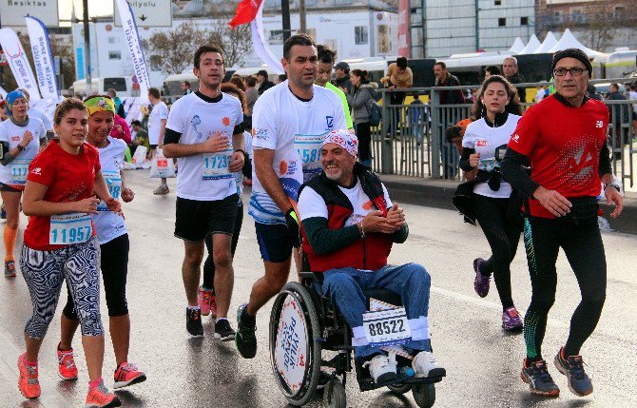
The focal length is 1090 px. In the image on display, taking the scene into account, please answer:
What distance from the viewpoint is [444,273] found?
10195 millimetres

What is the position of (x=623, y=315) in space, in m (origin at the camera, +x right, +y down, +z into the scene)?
(2.26, 0.83, 8.09)

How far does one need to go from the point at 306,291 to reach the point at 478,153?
2.57 meters

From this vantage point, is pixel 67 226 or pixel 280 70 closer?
pixel 67 226

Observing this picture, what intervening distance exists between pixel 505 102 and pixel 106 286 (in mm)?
3204

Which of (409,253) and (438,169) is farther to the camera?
(438,169)

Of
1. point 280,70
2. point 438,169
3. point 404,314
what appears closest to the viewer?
point 404,314

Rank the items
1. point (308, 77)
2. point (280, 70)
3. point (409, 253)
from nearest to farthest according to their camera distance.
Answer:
point (308, 77) < point (409, 253) < point (280, 70)

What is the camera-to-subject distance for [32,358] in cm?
646

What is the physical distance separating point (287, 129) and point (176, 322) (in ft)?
7.94

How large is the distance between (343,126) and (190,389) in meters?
1.86

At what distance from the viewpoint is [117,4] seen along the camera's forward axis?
31.2 meters

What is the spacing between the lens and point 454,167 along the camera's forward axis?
55.6ft

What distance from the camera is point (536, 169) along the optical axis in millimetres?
6043

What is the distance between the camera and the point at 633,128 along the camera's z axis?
13.2 m

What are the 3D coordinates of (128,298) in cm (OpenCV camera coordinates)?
(-165, 82, 945)

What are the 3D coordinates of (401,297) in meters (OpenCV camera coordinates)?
(0.43, 0.48, 5.59)

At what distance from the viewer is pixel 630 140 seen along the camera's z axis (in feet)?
43.1

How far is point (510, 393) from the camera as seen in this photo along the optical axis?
6.14 m

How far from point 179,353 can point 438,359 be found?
178 cm

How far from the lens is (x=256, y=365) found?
7031 millimetres

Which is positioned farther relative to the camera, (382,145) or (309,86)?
(382,145)

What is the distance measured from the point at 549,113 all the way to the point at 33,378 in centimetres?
337
